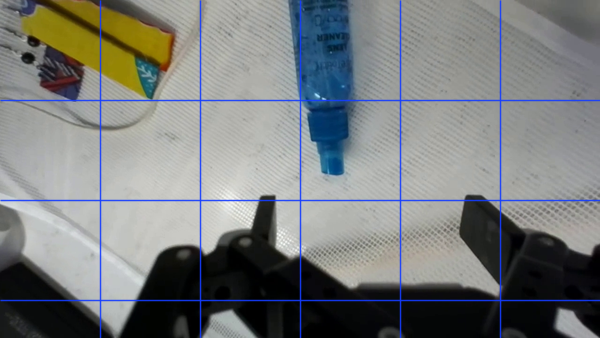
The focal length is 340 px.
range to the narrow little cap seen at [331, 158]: 0.21 meters
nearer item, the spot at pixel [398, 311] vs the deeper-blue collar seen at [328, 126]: the spot at pixel [398, 311]
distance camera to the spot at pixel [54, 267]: 0.30 meters
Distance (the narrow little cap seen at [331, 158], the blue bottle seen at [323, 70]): 0.05 meters
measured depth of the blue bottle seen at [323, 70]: 0.18 meters
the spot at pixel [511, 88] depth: 0.19 meters
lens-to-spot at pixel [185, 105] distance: 0.23 meters
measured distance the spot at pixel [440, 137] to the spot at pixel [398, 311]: 0.14 meters
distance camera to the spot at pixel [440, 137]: 0.20 meters
